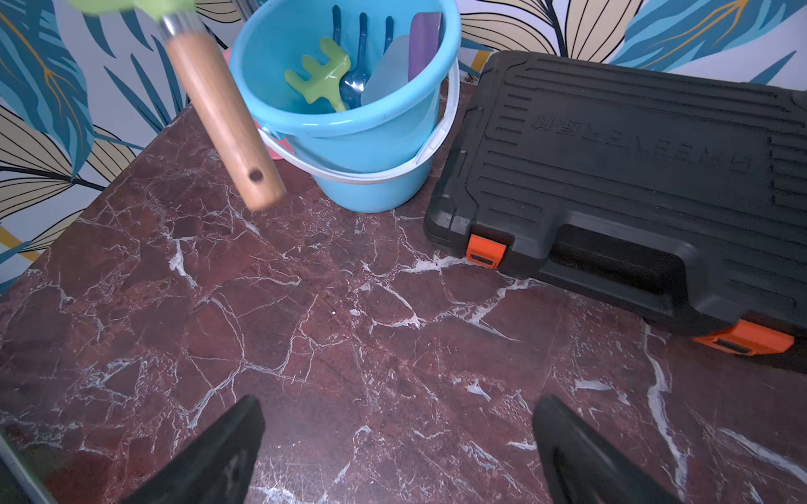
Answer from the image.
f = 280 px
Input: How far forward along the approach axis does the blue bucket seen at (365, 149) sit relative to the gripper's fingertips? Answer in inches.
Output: 8.2 inches
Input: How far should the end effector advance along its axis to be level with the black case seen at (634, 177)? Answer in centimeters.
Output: 22.3 centimeters
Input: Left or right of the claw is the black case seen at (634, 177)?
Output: Right
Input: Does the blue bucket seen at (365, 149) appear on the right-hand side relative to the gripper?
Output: No
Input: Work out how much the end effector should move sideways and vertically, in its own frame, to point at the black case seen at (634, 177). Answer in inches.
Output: 9.3 inches right; 0.8 inches up
